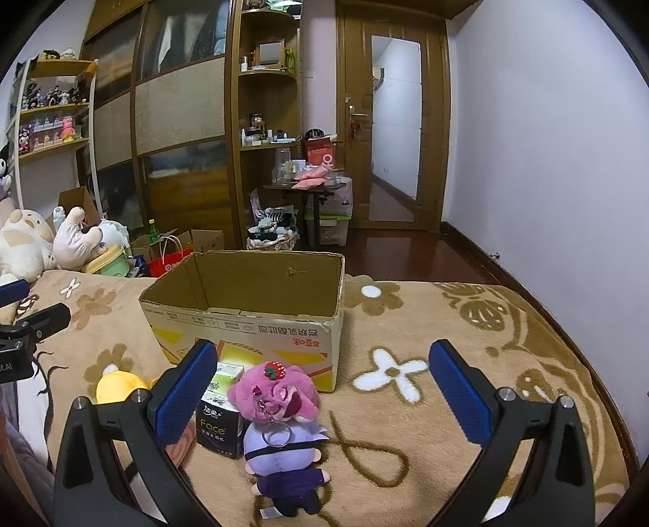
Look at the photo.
For this image, is the camera closer to the spot at pixel (x=409, y=77) or not, when compared with the spot at pixel (x=278, y=437)?
[A] Yes
[B] No
[B]

Can you see whether the spot at pixel (x=405, y=268) or the spot at pixel (x=359, y=186) is farther from the camera?
[A] the spot at pixel (x=359, y=186)
[B] the spot at pixel (x=405, y=268)
[A]

Could you check which is nearer to the camera, the spot at pixel (x=485, y=340) or the spot at pixel (x=253, y=248)?
[A] the spot at pixel (x=485, y=340)
[B] the spot at pixel (x=253, y=248)
[A]

Has the spot at pixel (x=325, y=289) got more than 0.2 m of space between it and the camera?
[A] No
[B] Yes
[B]

Give me the direct distance from the spot at pixel (x=409, y=77) to the spot at pixel (x=359, y=186).
[A] 4.0 m
[B] 1.0 m
[C] 2.0 m
[D] 7.8 m
[B]

Using depth, how far is the spot at pixel (x=325, y=289) from the spot at pixel (x=253, y=248)?
[A] 1.8 m
[B] 0.6 m
[C] 0.3 m
[D] 1.0 m
[D]

